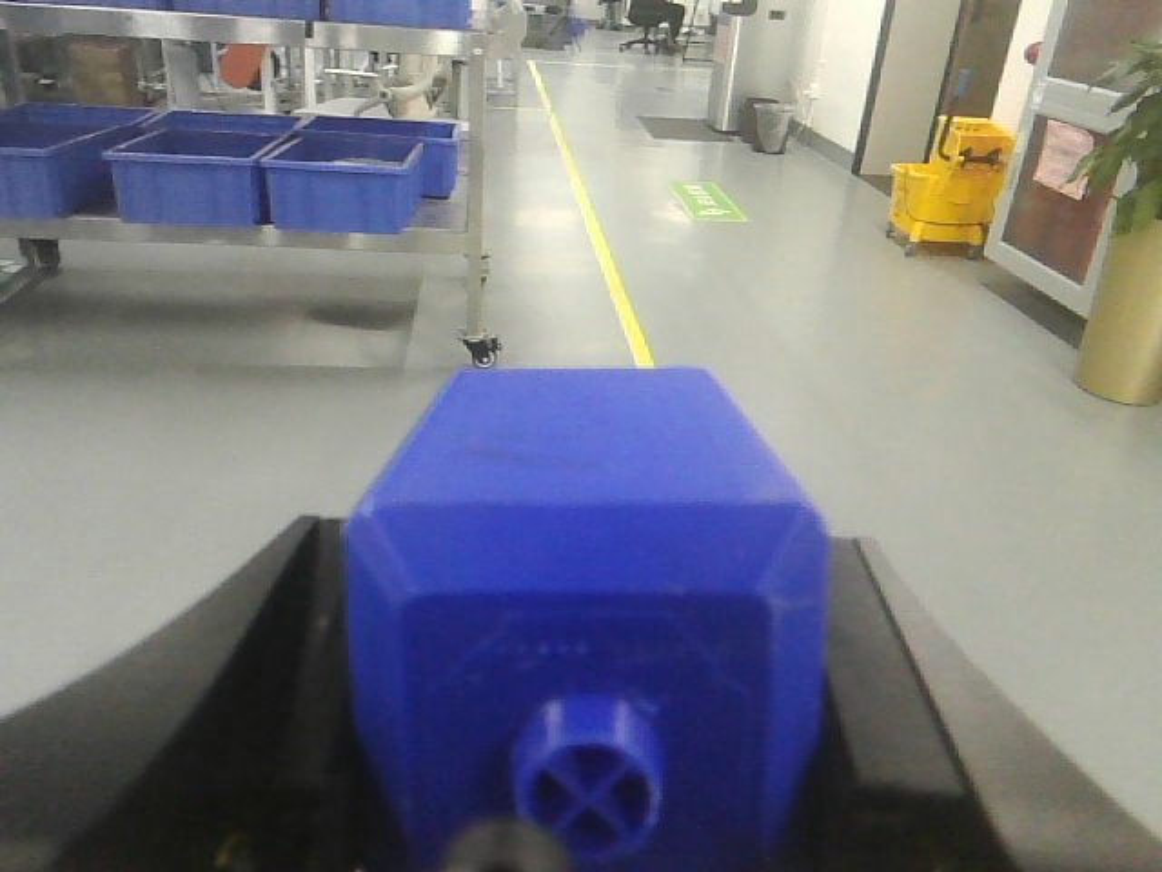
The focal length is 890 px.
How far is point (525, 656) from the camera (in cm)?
7.6
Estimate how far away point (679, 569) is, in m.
0.08
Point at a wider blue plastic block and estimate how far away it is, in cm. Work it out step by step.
Pixel: (587, 558)
Edge pixels: (349, 620), (823, 620)
Size in pixels = 823 - 349 = 474 px
Physical size ~ 4.3 cm
Depth = focal length * physical size / size in pixels = 890 * 4.3 / 474 = 8.1 cm
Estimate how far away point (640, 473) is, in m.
0.09
